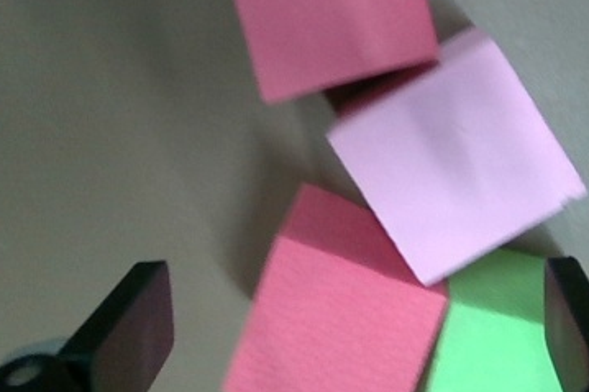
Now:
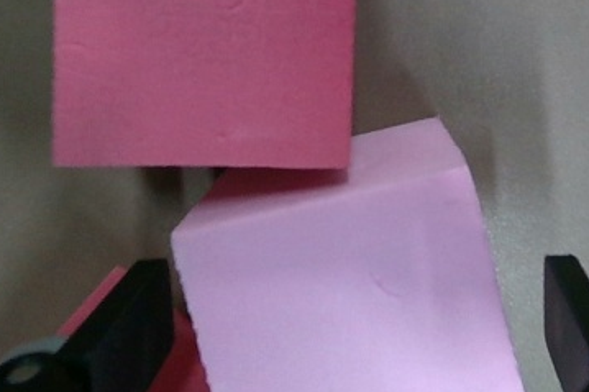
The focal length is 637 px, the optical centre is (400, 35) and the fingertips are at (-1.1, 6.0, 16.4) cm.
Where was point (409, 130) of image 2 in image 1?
[469, 33]
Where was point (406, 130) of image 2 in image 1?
[467, 34]
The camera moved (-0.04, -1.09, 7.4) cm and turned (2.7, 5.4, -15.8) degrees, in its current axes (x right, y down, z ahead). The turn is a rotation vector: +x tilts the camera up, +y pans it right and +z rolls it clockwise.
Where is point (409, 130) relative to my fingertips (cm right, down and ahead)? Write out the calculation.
Same point in image 1: (469, 33)
Lens distortion: small
Corrected for the turn = (469, 33) rotated by (-2.7, -5.4, 15.8) degrees = (403, 73)
Disparity in y = 73 - 130 = -57 px
Pixels from centre = 73 - 35 = 38 px
Depth = (focal length * move down - pixels from centre * move ahead) / disparity = (637 * (-1.09) - 38 * 7.4) / (-57) = (-694.33 - 281.2) / (-57) = -975.53 / (-57) = 17.1 cm
Right of the camera = (x - centre x) * depth / focal length = (409 - 400) * 17.1 / 637 = 0.2 cm
Down from the camera = (y - centre y) * depth / focal length = (130 - 35) * 17.1 / 637 = 2.6 cm
Offset = (right, down, depth) - fingertips = (0.2, 2.6, 17.1) - (-1.1, 6.0, 16.4) = (1.3, -3.4, 0.7) cm
Between the fingers? no
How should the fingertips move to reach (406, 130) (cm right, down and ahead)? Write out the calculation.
Same point in image 1: (467, 34)
Lens distortion: small
Corrected for the turn = (467, 34) rotated by (-2.7, -5.4, 15.8) degrees = (401, 74)
Disparity in y = 74 - 130 = -56 px
Pixels from centre = 74 - 35 = 39 px
Depth = (focal length * move down - pixels from centre * move ahead) / disparity = (637 * (-1.09) - 39 * 7.4) / (-56) = (-694.33 - 288.6) / (-56) = -982.93 / (-56) = 17.6 cm
Right of the camera = (x - centre x) * depth / focal length = (406 - 400) * 17.6 / 637 = 0.2 cm
Down from the camera = (y - centre y) * depth / focal length = (130 - 35) * 17.6 / 637 = 2.6 cm
Offset = (right, down, depth) - fingertips = (0.2, 2.6, 17.6) - (-1.1, 6.0, 16.4) = (1.3, -3.4, 1.2) cm
Between the fingers? no
